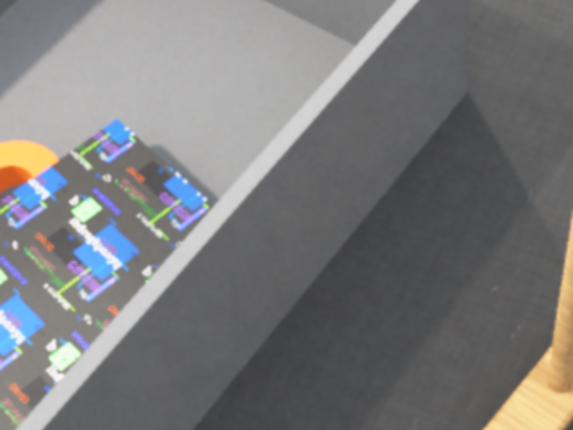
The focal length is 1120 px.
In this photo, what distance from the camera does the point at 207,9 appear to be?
0.73 meters

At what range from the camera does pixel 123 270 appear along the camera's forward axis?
60.1 cm

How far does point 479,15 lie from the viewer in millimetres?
706

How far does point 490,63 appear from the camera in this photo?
68.5cm

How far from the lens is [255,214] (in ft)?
1.72

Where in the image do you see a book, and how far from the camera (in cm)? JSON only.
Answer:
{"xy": [32, 283], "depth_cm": 59.9}

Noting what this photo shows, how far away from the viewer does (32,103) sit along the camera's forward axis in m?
0.71

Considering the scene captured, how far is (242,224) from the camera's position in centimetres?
51.9
